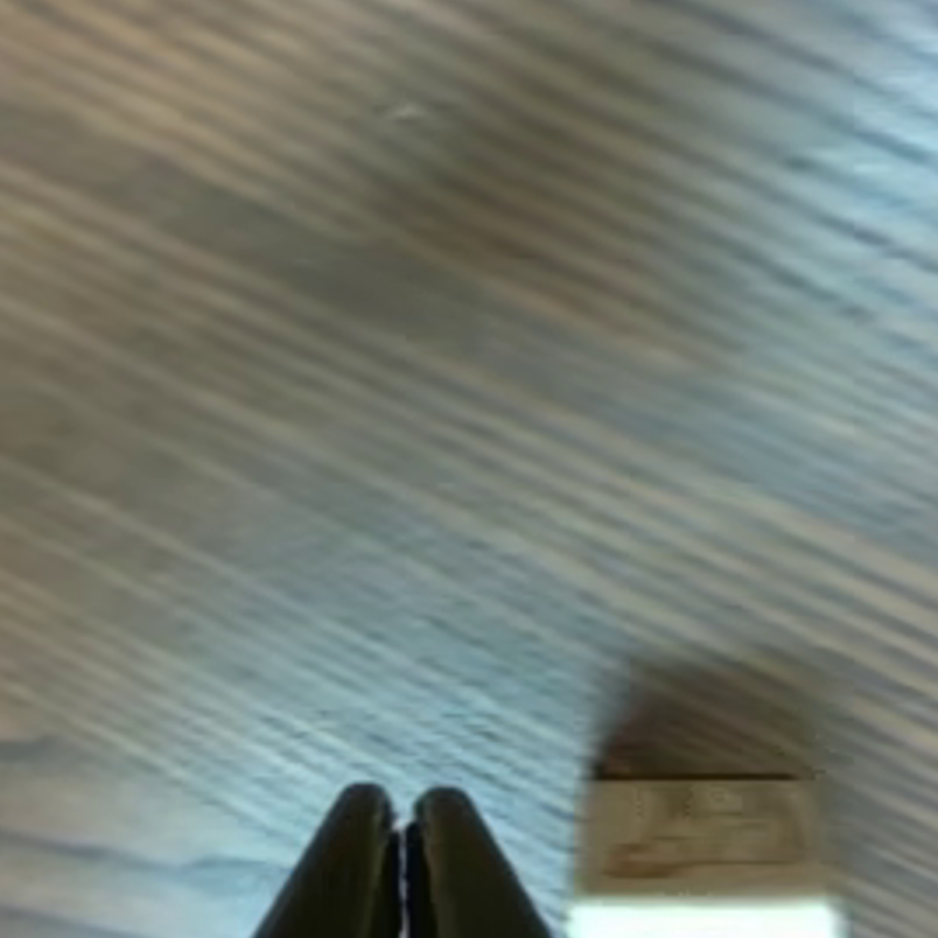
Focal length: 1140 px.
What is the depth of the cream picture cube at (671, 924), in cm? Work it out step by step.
Physical size ≈ 3.0 cm
Opposite edges: (568, 924), (841, 924)
Size in the image = 841 − 568 = 273 px
Depth = focal length × physical size / size in the image = 1140 × 3.0 / 273 = 12.5 cm
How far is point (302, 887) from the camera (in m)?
0.073
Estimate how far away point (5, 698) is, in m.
0.181
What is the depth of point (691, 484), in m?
0.152
